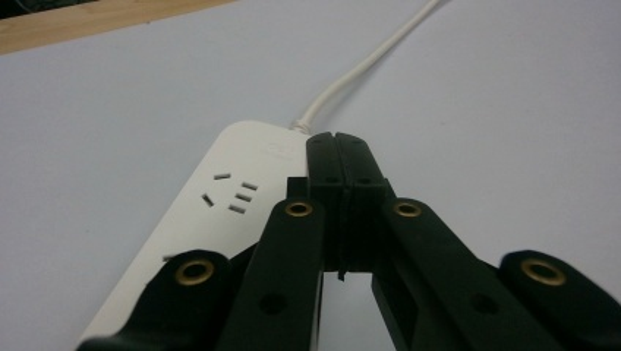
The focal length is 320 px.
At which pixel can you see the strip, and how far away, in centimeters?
[220, 196], 14.4 centimeters

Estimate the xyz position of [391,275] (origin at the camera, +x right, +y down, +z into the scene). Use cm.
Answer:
(1.9, 2.4, 7.5)

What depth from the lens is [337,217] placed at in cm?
8.7

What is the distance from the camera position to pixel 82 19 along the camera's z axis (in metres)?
0.278

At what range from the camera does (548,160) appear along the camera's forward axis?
0.201 meters

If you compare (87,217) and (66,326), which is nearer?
(66,326)

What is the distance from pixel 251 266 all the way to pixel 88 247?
14.4 cm

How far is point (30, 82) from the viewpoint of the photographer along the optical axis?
0.744 ft

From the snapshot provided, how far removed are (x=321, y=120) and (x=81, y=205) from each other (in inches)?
5.88

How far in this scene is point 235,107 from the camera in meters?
0.218

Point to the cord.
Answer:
(365, 66)

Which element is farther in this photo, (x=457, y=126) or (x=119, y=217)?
(x=457, y=126)

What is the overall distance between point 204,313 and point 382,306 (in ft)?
0.154

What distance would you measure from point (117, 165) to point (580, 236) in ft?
0.872

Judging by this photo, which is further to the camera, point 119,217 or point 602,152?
point 602,152

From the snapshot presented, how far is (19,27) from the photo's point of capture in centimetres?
27.2

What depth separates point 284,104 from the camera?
8.67 inches

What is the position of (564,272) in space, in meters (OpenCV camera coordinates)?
(0.048, 0.018, 0.060)

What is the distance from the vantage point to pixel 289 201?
0.268 feet
